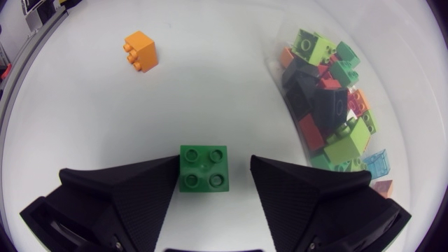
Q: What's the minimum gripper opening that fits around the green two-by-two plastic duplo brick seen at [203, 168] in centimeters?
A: 3.1
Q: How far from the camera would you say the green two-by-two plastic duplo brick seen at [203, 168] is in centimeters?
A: 9.9
